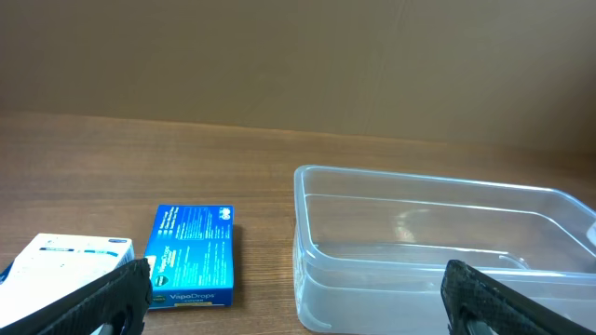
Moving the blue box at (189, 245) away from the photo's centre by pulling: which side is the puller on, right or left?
left
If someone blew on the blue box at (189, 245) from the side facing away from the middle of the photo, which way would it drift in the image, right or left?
right
